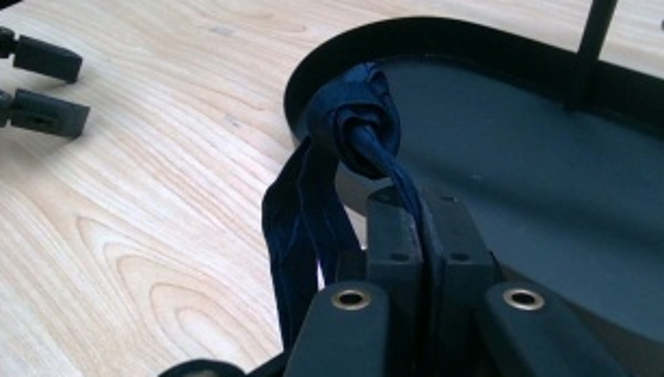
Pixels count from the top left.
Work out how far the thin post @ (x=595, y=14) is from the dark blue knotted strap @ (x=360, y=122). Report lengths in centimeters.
19.7 cm
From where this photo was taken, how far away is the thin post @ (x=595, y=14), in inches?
9.2 in
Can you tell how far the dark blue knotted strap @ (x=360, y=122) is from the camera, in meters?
0.106 m
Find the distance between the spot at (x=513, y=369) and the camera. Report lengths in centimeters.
6.0 cm
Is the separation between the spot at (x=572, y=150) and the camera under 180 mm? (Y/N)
N
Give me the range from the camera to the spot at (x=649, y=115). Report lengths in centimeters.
25.7 cm
